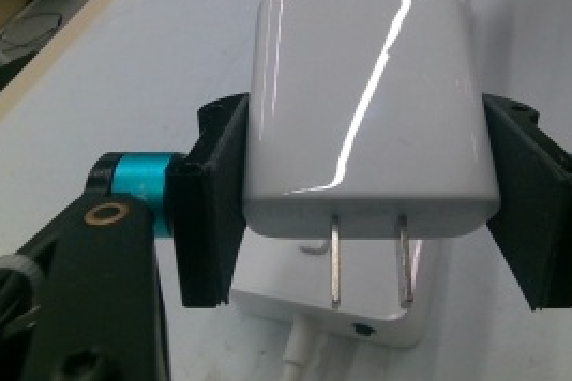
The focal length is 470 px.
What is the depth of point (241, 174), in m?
0.09
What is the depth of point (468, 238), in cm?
20.4
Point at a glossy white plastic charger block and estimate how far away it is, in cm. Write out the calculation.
Pixel: (369, 148)
Edges: (249, 113), (483, 113)
Size in pixels = 483 - 249 = 234 px
Physical size: about 4.6 cm
Depth = focal length * physical size / size in pixels = 470 * 4.6 / 234 = 9.2 cm
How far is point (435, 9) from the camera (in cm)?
10.2
